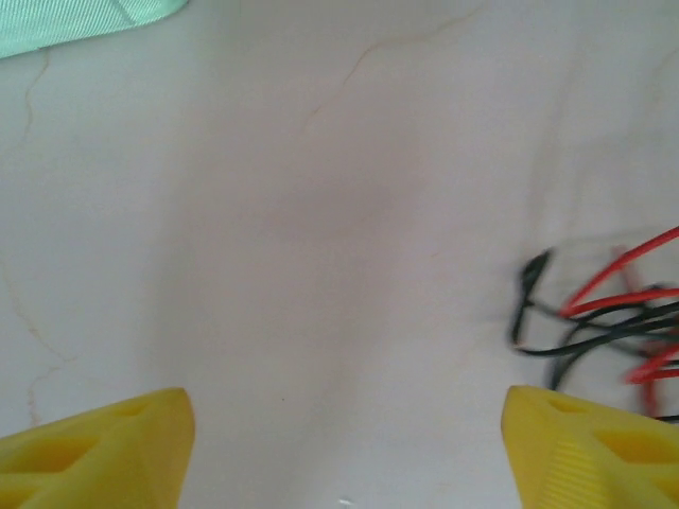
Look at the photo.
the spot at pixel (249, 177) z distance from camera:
0.239 m.
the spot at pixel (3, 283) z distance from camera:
0.246 m.
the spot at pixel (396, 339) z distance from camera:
0.210 m.
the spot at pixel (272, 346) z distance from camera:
0.218 m.
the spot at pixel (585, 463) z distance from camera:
0.064 m.
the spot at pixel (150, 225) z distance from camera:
0.241 m.
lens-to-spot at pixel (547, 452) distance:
0.075 m.
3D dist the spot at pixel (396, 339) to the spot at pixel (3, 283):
0.233 m.
